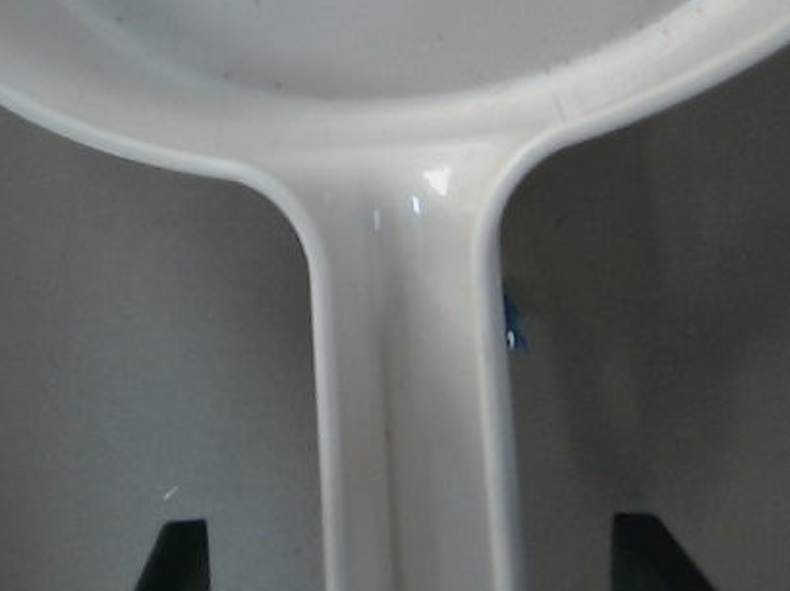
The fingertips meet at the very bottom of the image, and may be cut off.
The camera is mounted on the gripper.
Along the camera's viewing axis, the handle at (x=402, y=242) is 156 mm out.
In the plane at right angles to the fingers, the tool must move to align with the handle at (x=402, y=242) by 1 mm left and 58 mm up.
